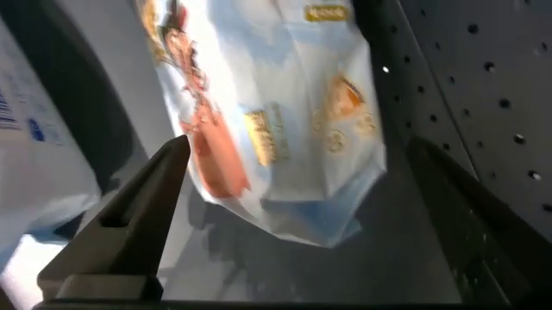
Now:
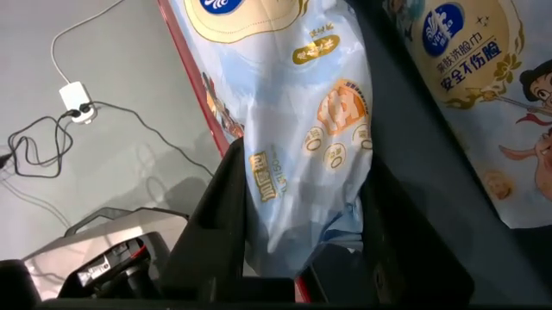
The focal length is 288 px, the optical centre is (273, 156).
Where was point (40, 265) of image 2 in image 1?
out of view
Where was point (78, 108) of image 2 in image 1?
out of view
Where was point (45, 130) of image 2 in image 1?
out of view
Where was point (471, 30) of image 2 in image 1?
out of view
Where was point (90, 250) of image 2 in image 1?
out of view
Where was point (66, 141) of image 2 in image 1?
out of view
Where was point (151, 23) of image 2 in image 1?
out of view
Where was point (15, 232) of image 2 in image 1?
out of view
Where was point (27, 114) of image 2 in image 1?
out of view
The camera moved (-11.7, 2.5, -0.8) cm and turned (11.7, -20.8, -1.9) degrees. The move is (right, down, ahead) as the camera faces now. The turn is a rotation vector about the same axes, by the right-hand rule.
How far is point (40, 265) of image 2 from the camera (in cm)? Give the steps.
Same point in image 1: out of view, so can't triangulate
Depth by eye ≈ 85.7 cm
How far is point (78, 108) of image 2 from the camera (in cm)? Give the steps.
Same point in image 1: out of view, so can't triangulate
Depth by eye ≈ 112.2 cm
